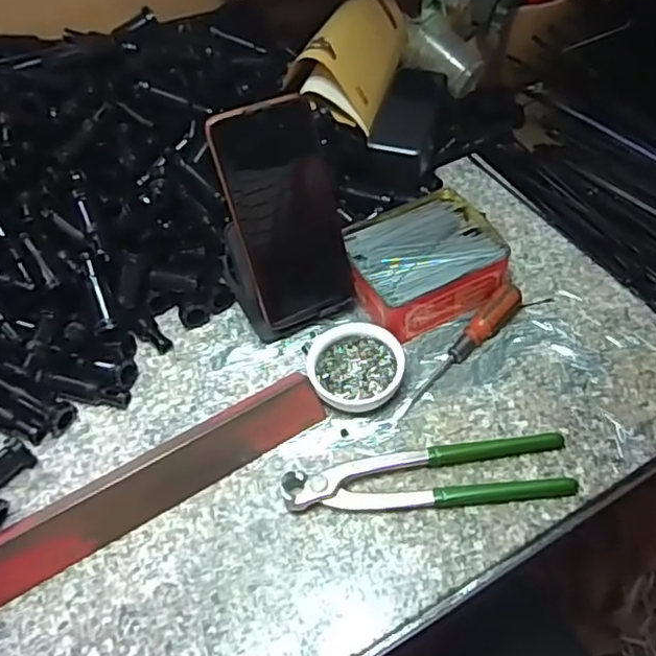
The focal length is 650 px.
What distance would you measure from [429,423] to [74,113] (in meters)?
0.41

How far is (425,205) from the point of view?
583mm

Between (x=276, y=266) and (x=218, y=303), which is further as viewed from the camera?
(x=276, y=266)

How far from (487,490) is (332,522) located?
0.11m

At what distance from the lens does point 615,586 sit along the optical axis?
892 millimetres

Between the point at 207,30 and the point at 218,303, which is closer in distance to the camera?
the point at 218,303

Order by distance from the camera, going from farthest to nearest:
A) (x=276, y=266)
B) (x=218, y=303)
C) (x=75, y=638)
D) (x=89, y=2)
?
1. (x=276, y=266)
2. (x=89, y=2)
3. (x=218, y=303)
4. (x=75, y=638)

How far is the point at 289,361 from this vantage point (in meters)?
0.54

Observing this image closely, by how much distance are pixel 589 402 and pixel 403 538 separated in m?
0.18

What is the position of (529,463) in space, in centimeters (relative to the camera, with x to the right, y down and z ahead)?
(14.8, 9.8, 46.3)

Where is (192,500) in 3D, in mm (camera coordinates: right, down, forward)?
(-92, 122, 473)

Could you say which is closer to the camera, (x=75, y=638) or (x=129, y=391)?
(x=75, y=638)

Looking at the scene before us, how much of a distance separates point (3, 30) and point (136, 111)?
0.14 meters

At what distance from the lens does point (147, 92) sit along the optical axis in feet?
2.01

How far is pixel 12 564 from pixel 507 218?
0.49 meters

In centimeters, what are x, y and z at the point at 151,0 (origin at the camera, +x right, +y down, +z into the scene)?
(-17.0, -32.7, 66.9)

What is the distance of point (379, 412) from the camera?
19.76 inches

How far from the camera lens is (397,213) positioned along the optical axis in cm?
57.7

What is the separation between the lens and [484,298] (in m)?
0.54

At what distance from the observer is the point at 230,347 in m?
0.56

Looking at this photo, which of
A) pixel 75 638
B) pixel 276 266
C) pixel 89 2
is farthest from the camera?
pixel 276 266

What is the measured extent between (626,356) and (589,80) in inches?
13.09

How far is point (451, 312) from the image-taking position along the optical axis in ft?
1.75
